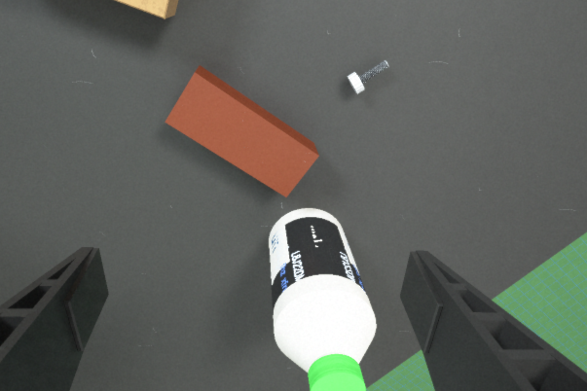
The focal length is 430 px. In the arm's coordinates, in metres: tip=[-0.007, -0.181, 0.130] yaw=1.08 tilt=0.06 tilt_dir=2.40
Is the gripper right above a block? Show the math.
Block: pixel (242, 132)
Where the gripper would land: (253, 90)
Error right in the image ≈ -0.007 m
Error up in the image ≈ -0.023 m
Image right, in the arm's axes = (cos(yaw), sin(yaw)) = (cos(1.08), sin(1.08)) = (0.471, 0.882)
Image up, in the arm's axes = (-sin(yaw), cos(yaw)) = (-0.882, 0.471)
Move = error right · image right + error up · image up = -0.007 · (0.471, 0.882) + (-0.023) · (-0.882, 0.471) = (0.017, -0.017) m
Target = tip + move = (-0.007, -0.181) + (0.017, -0.017) = (0.010, -0.198) m
Length of the move = √(0.017² + (-0.017)²) = 0.024 m
Lined up (within 0.02 m)? 0.024 ≥ 0.02, so no
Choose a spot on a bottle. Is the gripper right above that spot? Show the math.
Bottle: pixel (320, 305)
Where the gripper would land: (253, 90)
Error right in the image ≈ 0.041 m
Error up in the image ≈ -0.102 m
Image right, in the arm's axes = (cos(yaw), sin(yaw)) = (cos(1.08), sin(1.08)) = (0.471, 0.882)
Image up, in the arm's axes = (-sin(yaw), cos(yaw)) = (-0.882, 0.471)
Move = error right · image right + error up · image up = 0.041 · (0.471, 0.882) + (-0.102) · (-0.882, 0.471) = (0.109, -0.012) m
Target = tip + move = (-0.007, -0.181) + (0.109, -0.012) = (0.102, -0.193) m
Length of the move = √(0.109² + (-0.012)²) = 0.110 m
Lined up (within 0.02 m)? 0.110 ≥ 0.02, so no
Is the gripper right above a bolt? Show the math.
Bolt: pixel (365, 77)
Where the gripper would land: (253, 90)
Error right in the image ≈ 0.078 m
Error up in the image ≈ 0.012 m
Image right, in the arm's axes = (cos(yaw), sin(yaw)) = (cos(1.08), sin(1.08)) = (0.471, 0.882)
Image up, in the arm's axes = (-sin(yaw), cos(yaw)) = (-0.882, 0.471)
Move = error right · image right + error up · image up = 0.078 · (0.471, 0.882) + 0.012 · (-0.882, 0.471) = (0.026, 0.074) m
Target = tip + move = (-0.007, -0.181) + (0.026, 0.074) = (0.019, -0.107) m
Length of the move = √(0.026² + 0.074²) = 0.078 m
Lined up (within 0.02 m)? 0.078 ≥ 0.02, so no
